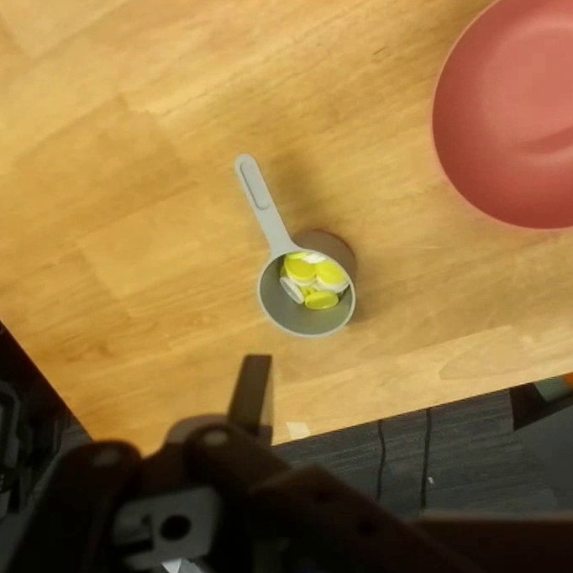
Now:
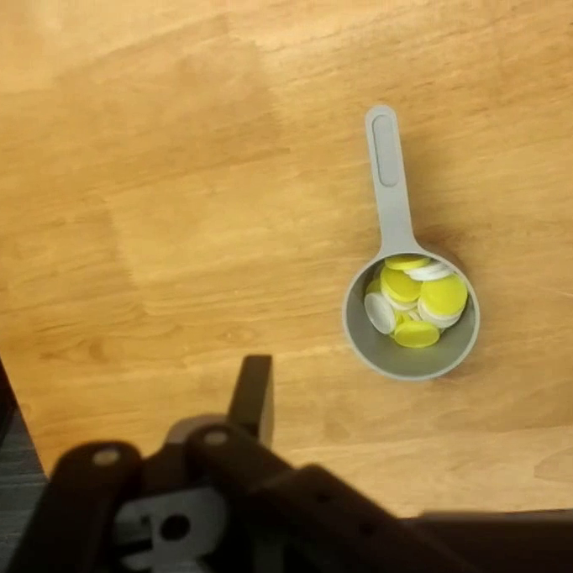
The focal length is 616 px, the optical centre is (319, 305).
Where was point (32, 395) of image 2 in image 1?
[68, 389]
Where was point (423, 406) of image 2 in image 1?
[348, 345]
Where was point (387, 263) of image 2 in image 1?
[285, 256]
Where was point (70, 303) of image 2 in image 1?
[75, 320]
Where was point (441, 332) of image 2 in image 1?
[338, 295]
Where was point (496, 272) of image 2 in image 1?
[371, 241]
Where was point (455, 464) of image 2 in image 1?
[383, 381]
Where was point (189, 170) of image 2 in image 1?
[130, 210]
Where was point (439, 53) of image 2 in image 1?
[284, 92]
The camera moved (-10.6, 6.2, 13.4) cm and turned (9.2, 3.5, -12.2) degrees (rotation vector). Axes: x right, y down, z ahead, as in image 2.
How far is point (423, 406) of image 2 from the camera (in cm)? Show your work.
Match in image 1: (348, 345)
Lens distortion: small
Corrected for the turn = (348, 345) rotated by (-9.2, -3.5, 12.2) degrees = (291, 447)
Parallax in x = 291 - 423 = -132 px
Pixels from centre = 291 - 319 = -28 px
Depth = (focal length × move right - pixels from centre × move ahead) / parallax = (616 × (-10.6) - (-28) × 13.4) / (-132) = (-6529.6 - (-375.2)) / (-132) = -6154.4 / (-132) = 46.6 cm
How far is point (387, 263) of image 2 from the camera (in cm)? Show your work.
Match in image 1: (285, 256)
Lens distortion: small
Corrected for the turn = (285, 256) rotated by (-9.2, -3.5, 12.2) degrees = (248, 344)
Parallax in x = 248 - 387 = -139 px
Pixels from centre = 248 - 319 = -71 px
Depth = (focal length × move right - pixels from centre × move ahead) / parallax = (616 × (-10.6) - (-71) × 13.4) / (-139) = (-6529.6 - (-951.4)) / (-139) = -5578.2 / (-139) = 40.1 cm
